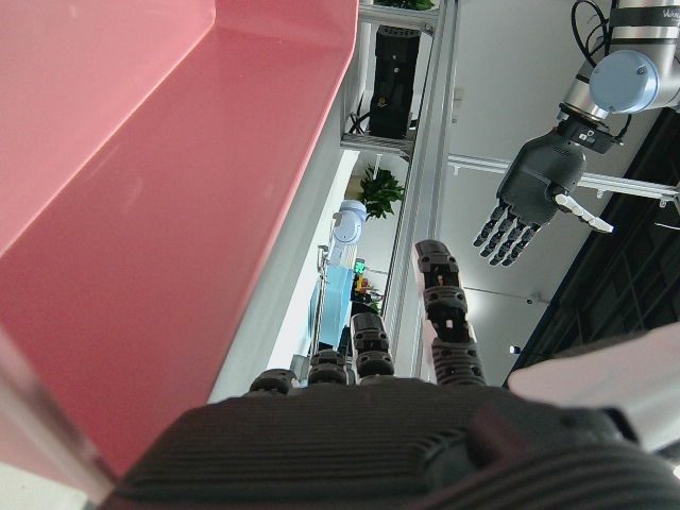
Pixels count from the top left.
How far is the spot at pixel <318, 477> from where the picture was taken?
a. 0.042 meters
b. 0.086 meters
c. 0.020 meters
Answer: b
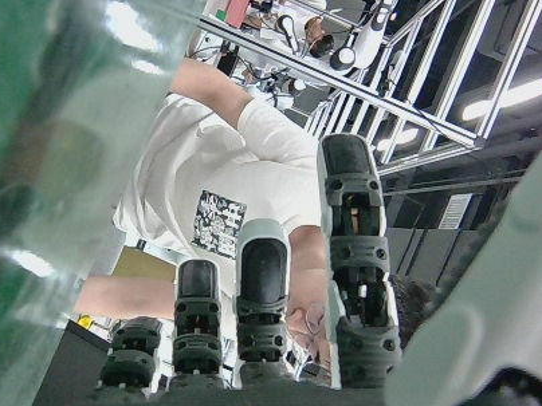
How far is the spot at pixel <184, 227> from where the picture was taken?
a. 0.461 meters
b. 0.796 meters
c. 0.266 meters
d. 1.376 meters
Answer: d
